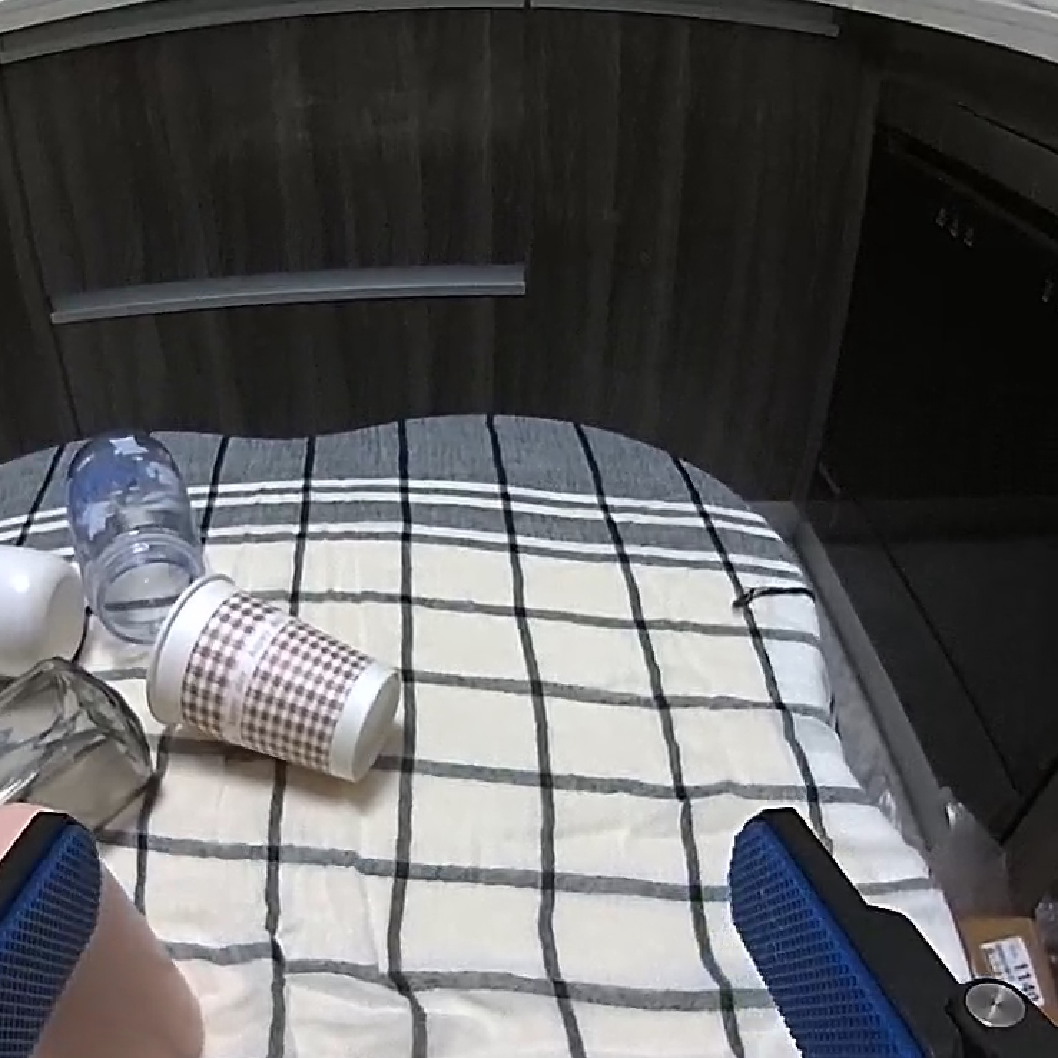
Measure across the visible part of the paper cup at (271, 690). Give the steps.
True size ≈ 5.9 cm
Edges: (241, 746), (308, 624)
Apparent size = √((308 − 241)² + (746 − 624)²) = 139 px
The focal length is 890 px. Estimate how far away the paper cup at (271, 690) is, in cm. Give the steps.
Depth = focal length × true size ÷ apparent size = 890 × 5.9 ÷ 139 = 37.8 cm
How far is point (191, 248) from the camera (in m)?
0.98
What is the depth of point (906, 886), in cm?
31.3
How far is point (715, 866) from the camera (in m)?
0.33
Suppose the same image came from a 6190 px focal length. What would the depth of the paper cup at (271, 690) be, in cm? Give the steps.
Depth = focal length × true size ÷ apparent size = 6190 × 5.9 ÷ 139 = 262.7 cm
